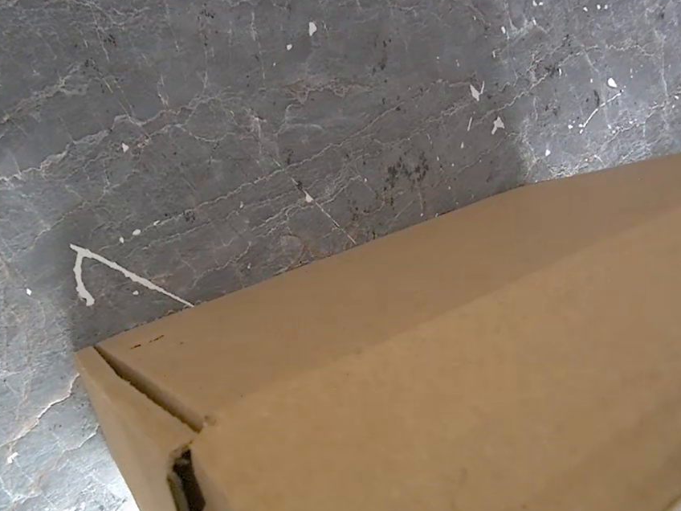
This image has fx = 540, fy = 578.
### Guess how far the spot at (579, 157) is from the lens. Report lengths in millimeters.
395mm

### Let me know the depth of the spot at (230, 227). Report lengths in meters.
0.256m

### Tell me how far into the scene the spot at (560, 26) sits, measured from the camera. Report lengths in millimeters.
383mm

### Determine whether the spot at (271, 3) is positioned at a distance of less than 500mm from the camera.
yes

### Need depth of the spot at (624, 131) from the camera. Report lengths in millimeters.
421mm

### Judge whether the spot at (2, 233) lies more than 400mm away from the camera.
no

